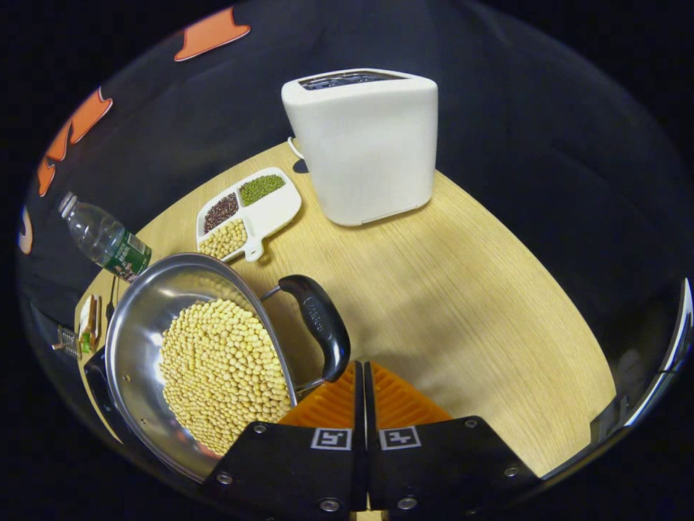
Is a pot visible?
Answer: Yes
